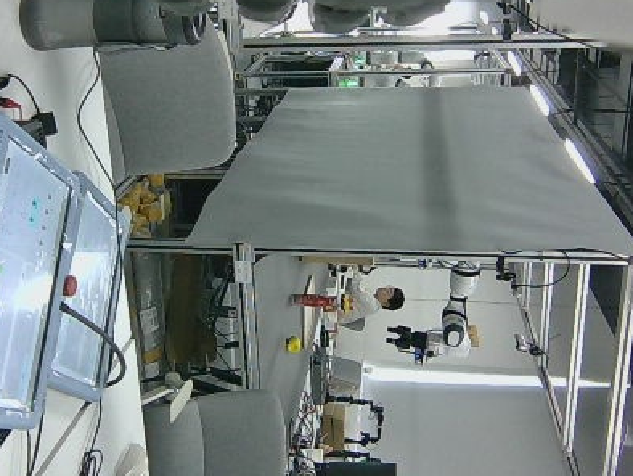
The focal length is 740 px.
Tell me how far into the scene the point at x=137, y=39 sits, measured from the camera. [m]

About 0.963 m from the camera.

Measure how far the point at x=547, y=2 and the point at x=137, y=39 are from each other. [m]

They're about 0.927 m apart.

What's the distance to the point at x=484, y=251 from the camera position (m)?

I'd estimate 2.122 m.

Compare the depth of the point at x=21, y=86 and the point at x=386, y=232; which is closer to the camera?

The point at x=21, y=86 is nearer the lens.

